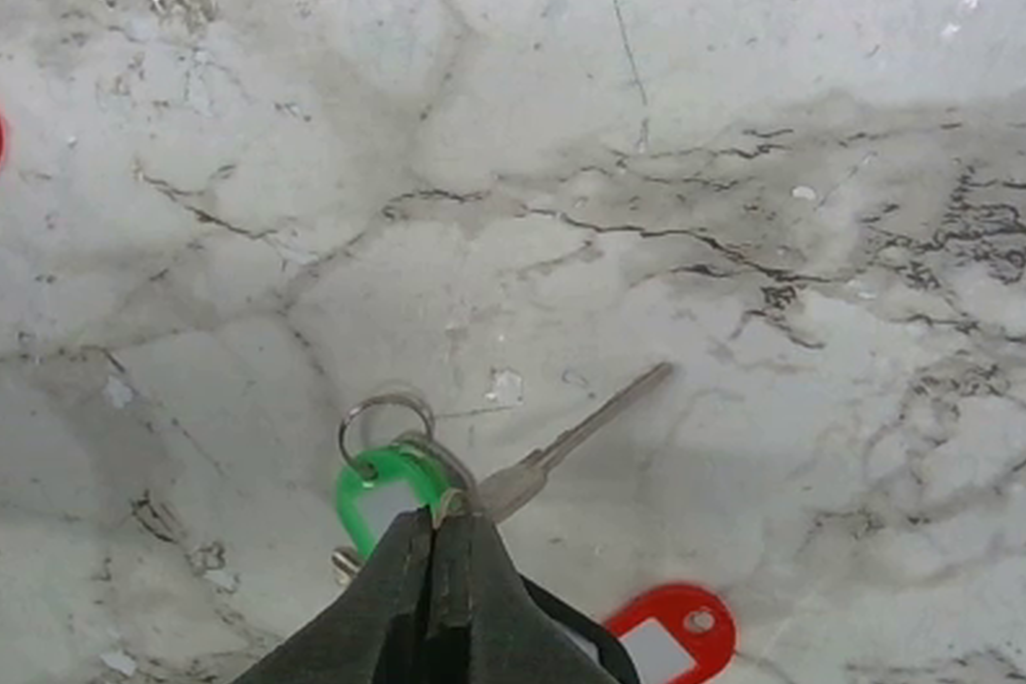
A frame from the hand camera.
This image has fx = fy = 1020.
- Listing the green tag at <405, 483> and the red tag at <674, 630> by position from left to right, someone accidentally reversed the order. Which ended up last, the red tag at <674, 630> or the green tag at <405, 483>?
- The green tag.
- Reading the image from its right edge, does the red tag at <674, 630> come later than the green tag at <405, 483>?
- No.
